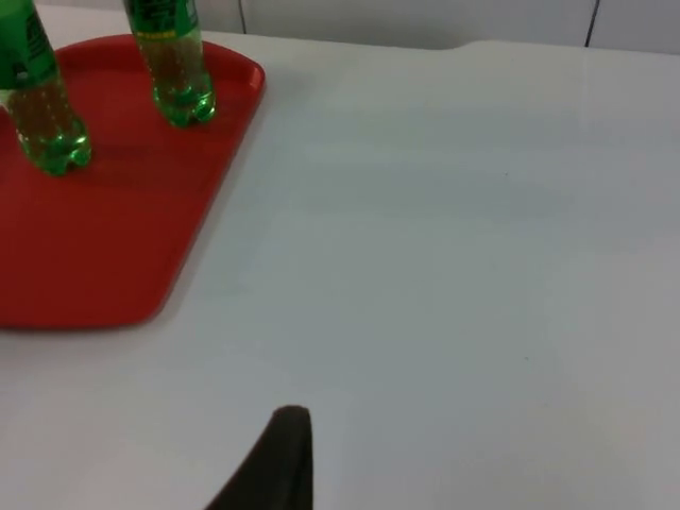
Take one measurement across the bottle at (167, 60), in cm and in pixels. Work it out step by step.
True size ≈ 5.2 cm
Endpoints: (147, 65), (202, 53)
Apparent size = √((202 − 147)² + (65 − 53)²) = 56 px
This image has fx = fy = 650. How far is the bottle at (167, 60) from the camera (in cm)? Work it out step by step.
Depth = focal length × true size ÷ apparent size = 650 × 5.2 ÷ 56 = 60.4 cm
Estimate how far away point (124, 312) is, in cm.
49.8
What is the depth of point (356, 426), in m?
0.43
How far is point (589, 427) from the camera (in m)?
0.42
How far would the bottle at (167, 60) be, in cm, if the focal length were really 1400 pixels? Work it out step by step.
Depth = focal length × true size ÷ apparent size = 1400 × 5.2 ÷ 56 = 130.0 cm
